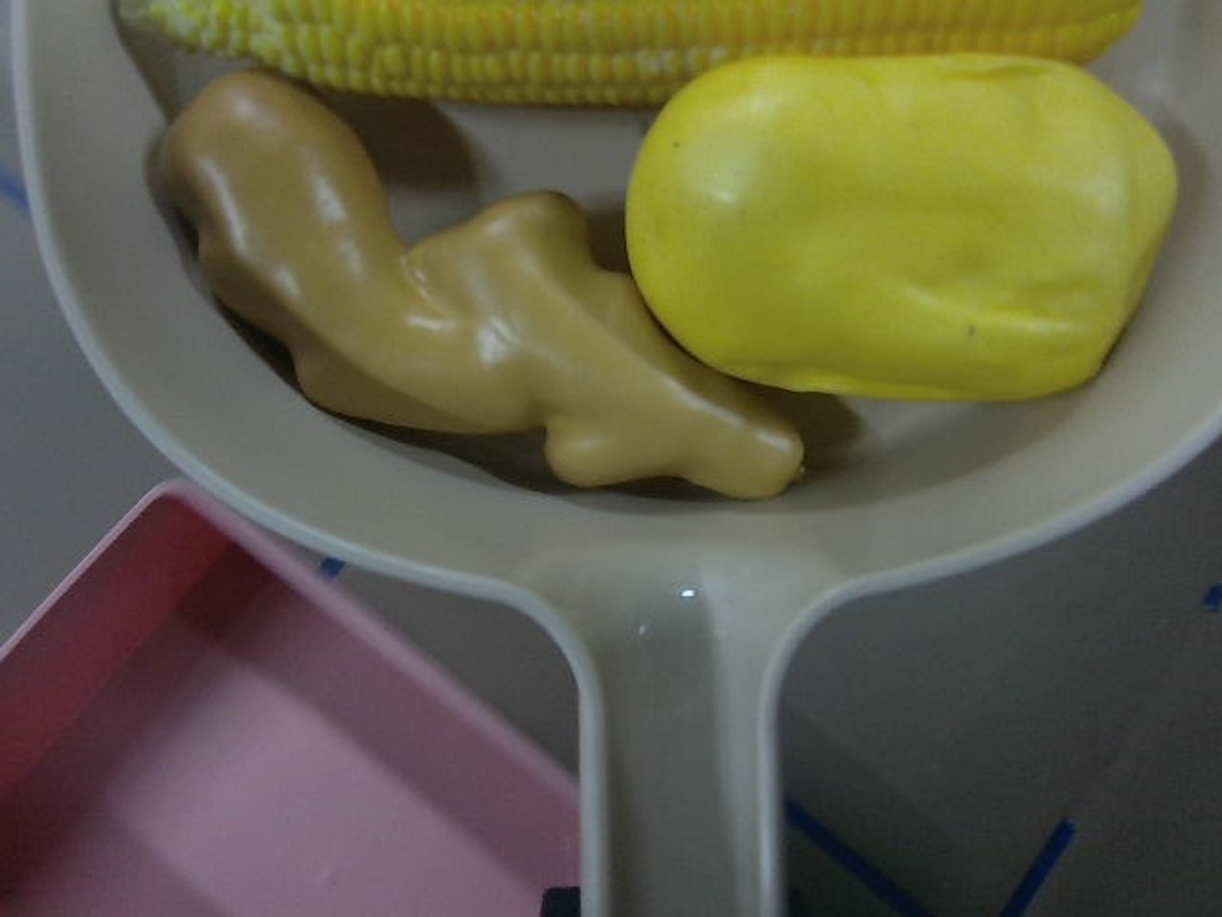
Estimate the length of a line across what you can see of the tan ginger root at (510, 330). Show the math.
Real size ≈ 12.8 cm
Opposite edges: (168, 186), (800, 452)
Size in pixels = √((800 − 168)² + (452 − 186)²) = 686 px
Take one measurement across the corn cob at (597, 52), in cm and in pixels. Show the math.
Real size ≈ 15.9 cm
Opposite edges: (205, 52), (1100, 52)
Size in pixels = 1100 − 205 = 895 px
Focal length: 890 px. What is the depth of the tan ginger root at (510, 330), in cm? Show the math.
Distance = focal length × real size ÷ size in pixels = 890 × 12.8 ÷ 686 = 16.6 cm
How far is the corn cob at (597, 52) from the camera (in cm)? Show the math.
Distance = focal length × real size ÷ size in pixels = 890 × 15.9 ÷ 895 = 15.8 cm
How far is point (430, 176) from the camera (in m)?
0.185
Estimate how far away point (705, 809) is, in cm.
13.4
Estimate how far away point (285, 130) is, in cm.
16.2
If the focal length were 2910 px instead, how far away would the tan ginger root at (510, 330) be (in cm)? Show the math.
Distance = focal length × real size ÷ size in pixels = 2910 × 12.8 ÷ 686 = 54.3 cm
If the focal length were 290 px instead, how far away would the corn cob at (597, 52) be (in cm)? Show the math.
Distance = focal length × real size ÷ size in pixels = 290 × 15.9 ÷ 895 = 5.2 cm
